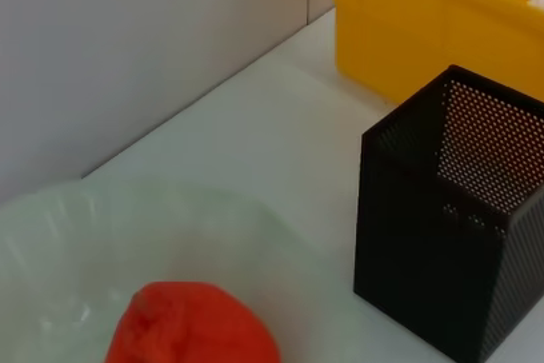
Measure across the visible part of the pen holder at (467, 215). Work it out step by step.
True span ≈ 12.6 cm
Edges: (406, 327), (508, 89)
Span in pixels = √((508 - 406)² + (327 - 89)²) = 259 px
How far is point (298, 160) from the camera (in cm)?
51.2
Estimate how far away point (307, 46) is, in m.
0.61
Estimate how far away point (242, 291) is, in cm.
40.7
